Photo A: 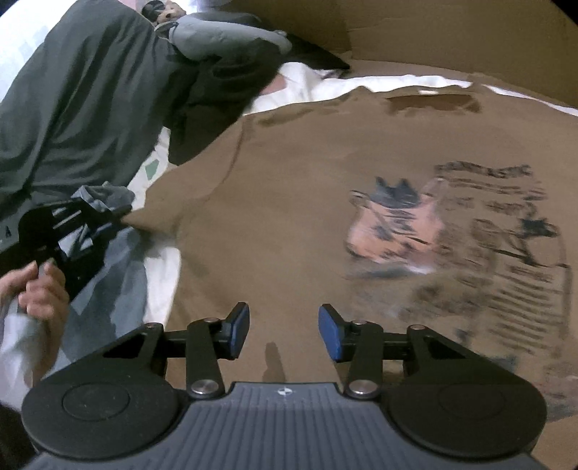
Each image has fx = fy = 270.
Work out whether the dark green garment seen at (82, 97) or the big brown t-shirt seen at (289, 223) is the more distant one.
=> the dark green garment
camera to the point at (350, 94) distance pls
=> 0.357m
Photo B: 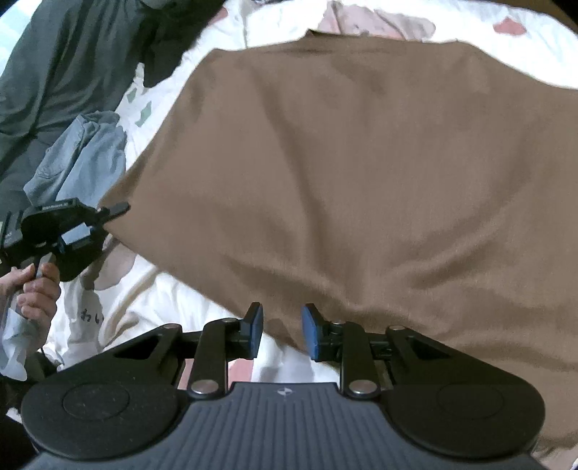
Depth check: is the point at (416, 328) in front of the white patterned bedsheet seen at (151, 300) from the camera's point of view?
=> yes
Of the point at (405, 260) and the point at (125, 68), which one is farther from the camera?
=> the point at (125, 68)
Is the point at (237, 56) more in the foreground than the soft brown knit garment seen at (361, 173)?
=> no
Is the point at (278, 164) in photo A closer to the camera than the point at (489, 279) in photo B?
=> no
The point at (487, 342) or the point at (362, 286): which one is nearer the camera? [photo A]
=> the point at (487, 342)
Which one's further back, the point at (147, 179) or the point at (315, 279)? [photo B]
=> the point at (147, 179)
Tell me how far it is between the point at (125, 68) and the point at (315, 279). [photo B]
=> 0.691m
